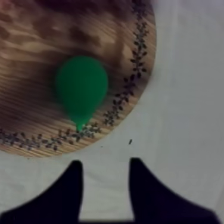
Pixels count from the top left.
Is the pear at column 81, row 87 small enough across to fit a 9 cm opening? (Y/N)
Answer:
Y
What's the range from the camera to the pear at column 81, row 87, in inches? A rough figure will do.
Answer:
I'd estimate 10 in.
